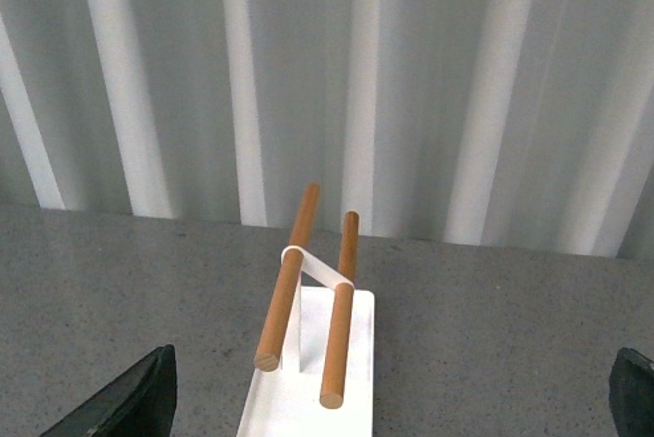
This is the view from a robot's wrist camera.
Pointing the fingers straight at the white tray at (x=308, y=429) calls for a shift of 3.5 cm to the left and 26.9 cm down.
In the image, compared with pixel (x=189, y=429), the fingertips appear higher.
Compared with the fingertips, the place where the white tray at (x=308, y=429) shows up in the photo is lower.
